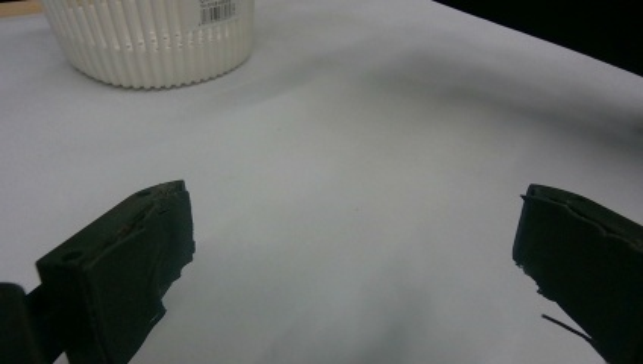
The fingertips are 5.6 centimeters off the table.
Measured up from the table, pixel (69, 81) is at 0.0 centimeters.
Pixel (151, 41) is 3.6 centimeters above the table.
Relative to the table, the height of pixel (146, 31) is 4.3 centimeters.
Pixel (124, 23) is 4.6 centimeters above the table.
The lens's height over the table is 13.7 centimeters.
